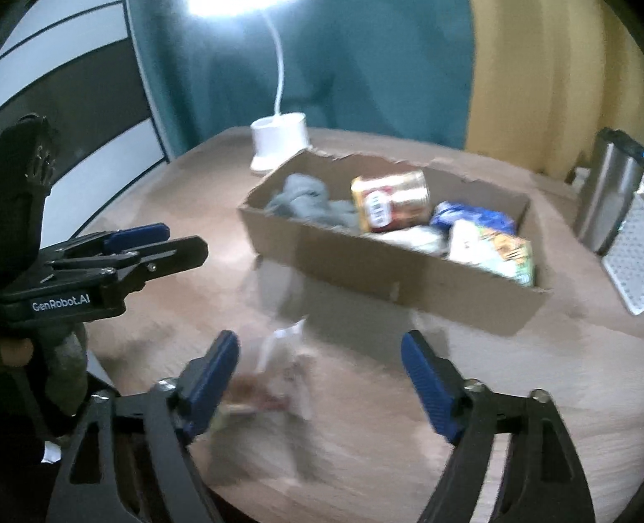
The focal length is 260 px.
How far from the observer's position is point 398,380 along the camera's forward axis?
159 millimetres

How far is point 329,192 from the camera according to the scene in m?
0.296

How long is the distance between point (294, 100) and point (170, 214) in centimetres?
37.0

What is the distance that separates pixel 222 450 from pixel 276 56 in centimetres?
63.6

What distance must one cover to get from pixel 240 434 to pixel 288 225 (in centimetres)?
15.6

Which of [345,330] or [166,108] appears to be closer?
[345,330]

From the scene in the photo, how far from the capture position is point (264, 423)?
0.479ft

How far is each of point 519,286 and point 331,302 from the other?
0.145 m

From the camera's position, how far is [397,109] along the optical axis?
16.51 inches

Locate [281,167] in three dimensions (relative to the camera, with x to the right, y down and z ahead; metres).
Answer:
(-0.042, -0.096, 0.249)

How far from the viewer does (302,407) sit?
0.153 metres

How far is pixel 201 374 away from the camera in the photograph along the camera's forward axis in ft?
0.246

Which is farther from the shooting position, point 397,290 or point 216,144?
point 216,144

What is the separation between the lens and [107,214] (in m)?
0.396

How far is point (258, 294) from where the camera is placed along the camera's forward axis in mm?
224

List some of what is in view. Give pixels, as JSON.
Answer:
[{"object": "clear snack packet", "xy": [282, 378]}]

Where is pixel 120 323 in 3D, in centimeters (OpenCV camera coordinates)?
(-21.9, 6.8, 21.1)

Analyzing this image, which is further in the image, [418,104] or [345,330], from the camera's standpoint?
[418,104]
